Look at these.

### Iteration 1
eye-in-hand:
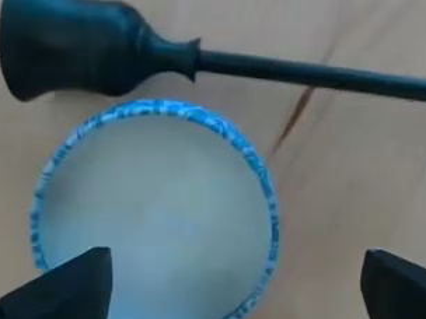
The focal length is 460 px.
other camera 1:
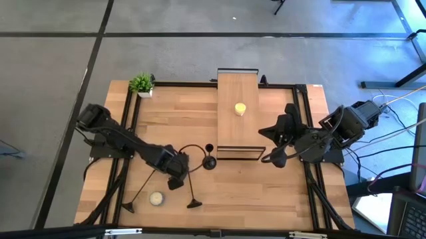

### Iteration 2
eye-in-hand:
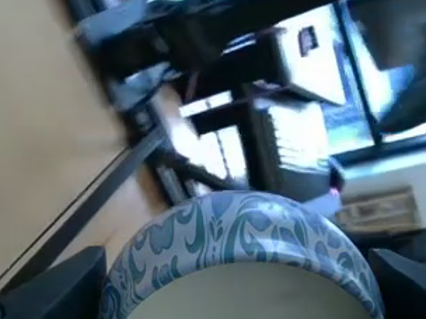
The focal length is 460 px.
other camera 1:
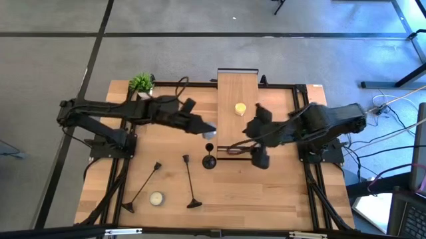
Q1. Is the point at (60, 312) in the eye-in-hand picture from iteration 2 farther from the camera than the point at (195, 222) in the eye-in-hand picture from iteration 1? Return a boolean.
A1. false

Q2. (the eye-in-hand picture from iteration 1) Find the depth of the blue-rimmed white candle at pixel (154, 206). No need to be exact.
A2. 110 mm

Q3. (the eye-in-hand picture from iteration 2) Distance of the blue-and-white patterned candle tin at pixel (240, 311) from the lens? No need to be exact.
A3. 94 mm

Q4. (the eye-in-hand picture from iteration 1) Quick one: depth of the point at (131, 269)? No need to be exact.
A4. 111 mm

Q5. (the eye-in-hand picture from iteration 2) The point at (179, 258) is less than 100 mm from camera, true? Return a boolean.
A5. true

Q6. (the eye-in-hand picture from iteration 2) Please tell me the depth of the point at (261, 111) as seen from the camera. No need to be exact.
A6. 958 mm

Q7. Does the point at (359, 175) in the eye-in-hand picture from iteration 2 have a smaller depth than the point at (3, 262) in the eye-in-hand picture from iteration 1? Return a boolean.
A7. false

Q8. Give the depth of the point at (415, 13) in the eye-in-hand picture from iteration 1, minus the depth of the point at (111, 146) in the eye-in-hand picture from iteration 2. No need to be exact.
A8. -216 mm

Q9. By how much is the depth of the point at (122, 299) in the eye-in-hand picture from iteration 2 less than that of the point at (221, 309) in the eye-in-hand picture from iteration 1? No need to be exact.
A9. 27 mm

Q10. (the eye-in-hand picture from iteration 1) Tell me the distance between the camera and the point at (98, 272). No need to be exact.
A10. 91 mm

